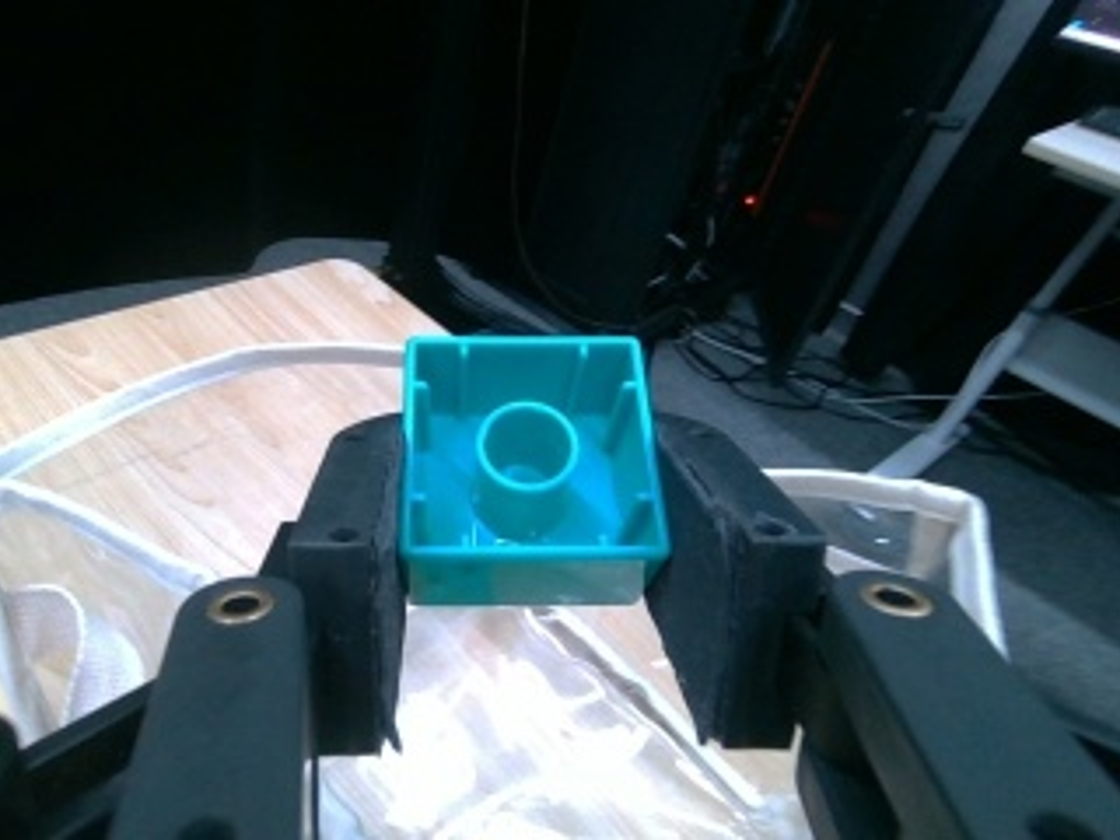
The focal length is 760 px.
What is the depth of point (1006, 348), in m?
1.638
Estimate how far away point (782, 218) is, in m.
1.974
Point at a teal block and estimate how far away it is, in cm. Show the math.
Location: (530, 498)
Endpoints: (533, 337), (533, 603)
Span in the image = 603 - 337 = 266 px
Actual span: about 3.5 cm
Depth = focal length * actual span / span in the image = 760 * 3.5 / 266 = 10.0 cm
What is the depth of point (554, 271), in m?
1.741
